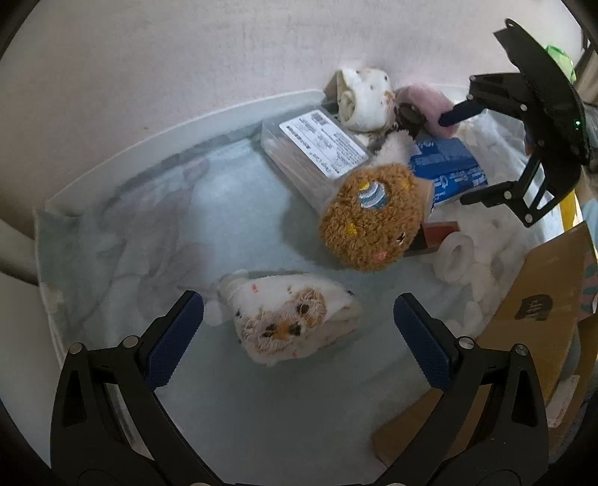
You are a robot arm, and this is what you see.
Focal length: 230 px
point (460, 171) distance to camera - 17.9 centimeters.
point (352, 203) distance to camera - 11.5 centimeters.
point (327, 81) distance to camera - 16.9 centimeters.
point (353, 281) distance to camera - 15.4 centimeters.
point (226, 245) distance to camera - 15.1 centimeters.
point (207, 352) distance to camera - 12.8 centimeters.
